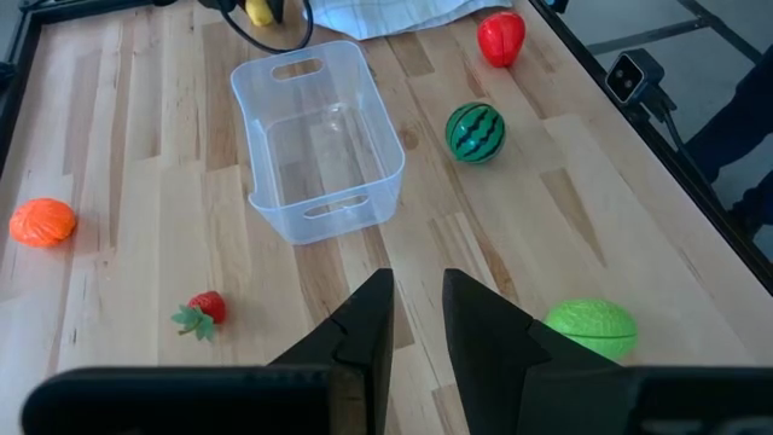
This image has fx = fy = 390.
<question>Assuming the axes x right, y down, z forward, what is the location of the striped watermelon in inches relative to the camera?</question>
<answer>[3.4, -3.9, 15.5]</answer>
